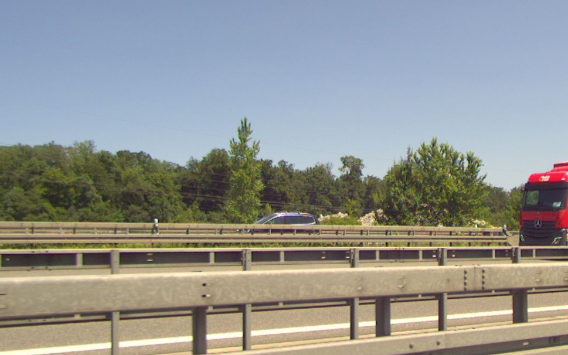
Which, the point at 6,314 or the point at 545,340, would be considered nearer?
the point at 6,314

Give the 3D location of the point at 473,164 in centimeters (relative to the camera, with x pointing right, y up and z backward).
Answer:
(1591, 104, -4715)

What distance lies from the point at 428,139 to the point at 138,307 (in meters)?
46.1

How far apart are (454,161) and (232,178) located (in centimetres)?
3546

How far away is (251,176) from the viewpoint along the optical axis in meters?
78.0

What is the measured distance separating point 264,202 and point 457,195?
3196 cm

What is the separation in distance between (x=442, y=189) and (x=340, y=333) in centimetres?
4092

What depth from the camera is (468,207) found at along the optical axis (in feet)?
157

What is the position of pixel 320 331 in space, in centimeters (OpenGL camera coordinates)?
(49, -196, -751)

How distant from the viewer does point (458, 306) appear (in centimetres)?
958

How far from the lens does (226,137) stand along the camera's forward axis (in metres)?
78.5

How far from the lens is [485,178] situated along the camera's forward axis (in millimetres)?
47531

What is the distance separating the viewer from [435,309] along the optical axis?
9390mm

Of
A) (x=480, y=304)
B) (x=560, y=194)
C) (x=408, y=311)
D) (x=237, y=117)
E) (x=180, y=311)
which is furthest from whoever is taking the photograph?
(x=237, y=117)

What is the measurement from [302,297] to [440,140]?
45.7m

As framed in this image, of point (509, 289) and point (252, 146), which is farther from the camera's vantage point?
point (252, 146)

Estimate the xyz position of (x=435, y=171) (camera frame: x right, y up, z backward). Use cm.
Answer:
(1229, 47, -4594)

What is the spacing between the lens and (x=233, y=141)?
78.0 meters

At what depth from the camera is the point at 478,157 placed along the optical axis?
4721cm

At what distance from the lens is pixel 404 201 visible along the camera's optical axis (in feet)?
149

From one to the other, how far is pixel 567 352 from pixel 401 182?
43.0m

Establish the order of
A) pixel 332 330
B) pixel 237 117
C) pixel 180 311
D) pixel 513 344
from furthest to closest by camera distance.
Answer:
pixel 237 117 > pixel 332 330 > pixel 513 344 > pixel 180 311

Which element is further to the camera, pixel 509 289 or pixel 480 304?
pixel 480 304
